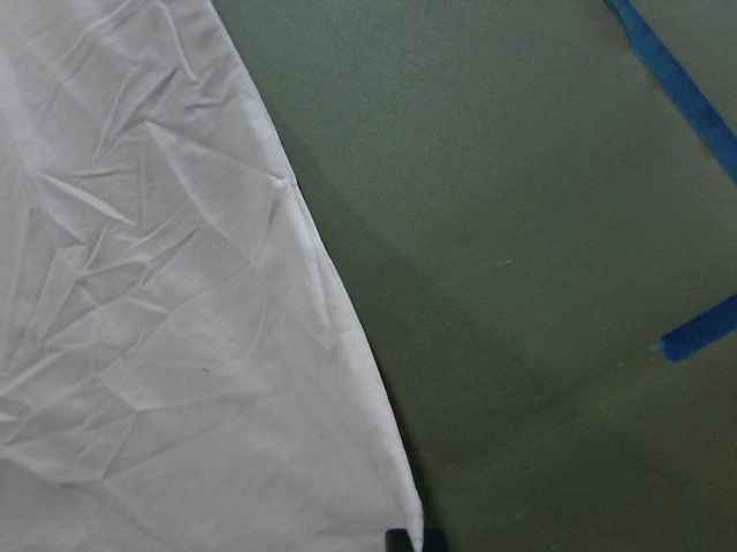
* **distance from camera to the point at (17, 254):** 239 millimetres.
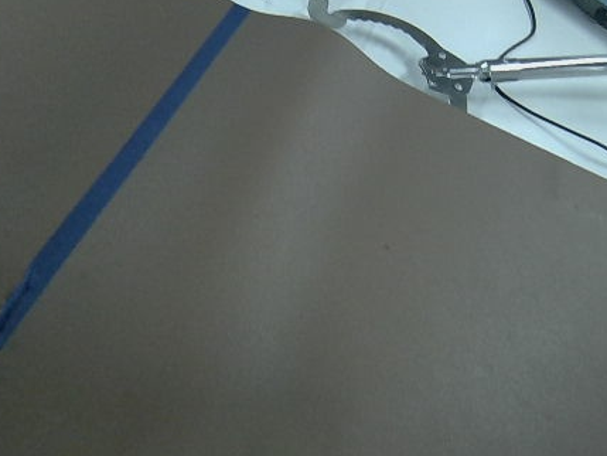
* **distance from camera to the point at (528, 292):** 311 millimetres.
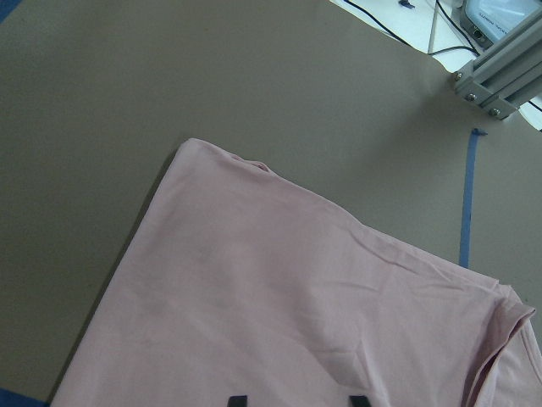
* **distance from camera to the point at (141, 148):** 267 millimetres.
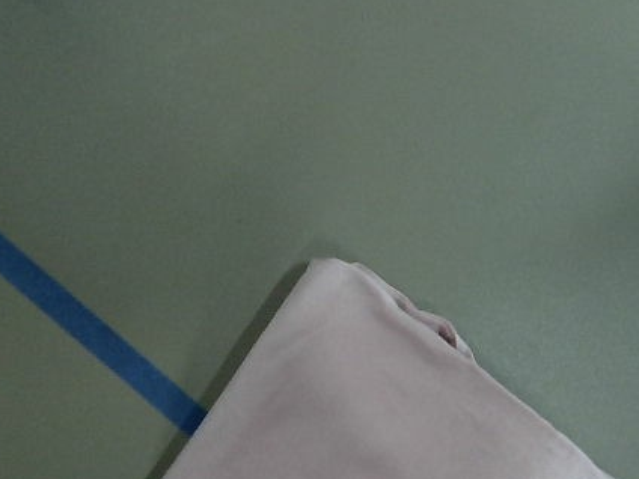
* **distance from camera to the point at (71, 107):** 266 millimetres.
